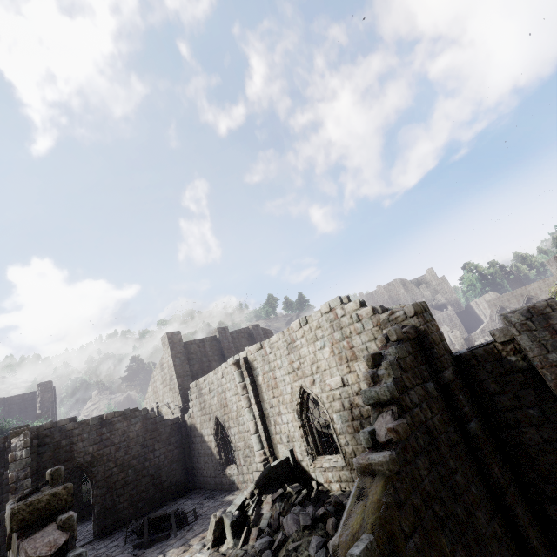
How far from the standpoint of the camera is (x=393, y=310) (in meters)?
9.61

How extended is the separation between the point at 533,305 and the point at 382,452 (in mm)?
6308

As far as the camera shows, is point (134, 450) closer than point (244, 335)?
Yes

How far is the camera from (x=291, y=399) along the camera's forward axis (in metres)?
13.3

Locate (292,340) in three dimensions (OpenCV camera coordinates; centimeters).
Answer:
(69, 297, 1331)

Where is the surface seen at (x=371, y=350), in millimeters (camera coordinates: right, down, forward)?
(3482, 2697, 10461)

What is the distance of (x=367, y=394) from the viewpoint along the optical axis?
7.06 meters

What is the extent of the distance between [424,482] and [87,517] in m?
29.3

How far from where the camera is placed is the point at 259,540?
805 centimetres

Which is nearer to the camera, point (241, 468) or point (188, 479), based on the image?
point (241, 468)

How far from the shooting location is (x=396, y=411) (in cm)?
661

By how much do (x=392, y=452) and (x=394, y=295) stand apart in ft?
233

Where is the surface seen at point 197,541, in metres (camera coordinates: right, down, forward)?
(-3.20, 10.45, 11.05)

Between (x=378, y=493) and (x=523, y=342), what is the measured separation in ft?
20.7

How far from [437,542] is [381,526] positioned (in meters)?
1.61

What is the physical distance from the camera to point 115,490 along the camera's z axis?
1750 centimetres

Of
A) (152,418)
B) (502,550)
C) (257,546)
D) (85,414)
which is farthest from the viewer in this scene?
(85,414)

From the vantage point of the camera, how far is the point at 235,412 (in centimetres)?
1659

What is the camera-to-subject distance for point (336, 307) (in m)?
11.5

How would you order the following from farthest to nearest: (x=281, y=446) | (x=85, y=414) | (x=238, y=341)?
(x=85, y=414)
(x=238, y=341)
(x=281, y=446)

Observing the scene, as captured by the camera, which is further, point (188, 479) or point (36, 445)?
point (188, 479)

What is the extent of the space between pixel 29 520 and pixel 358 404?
9.51 m

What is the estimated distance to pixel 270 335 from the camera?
3212cm
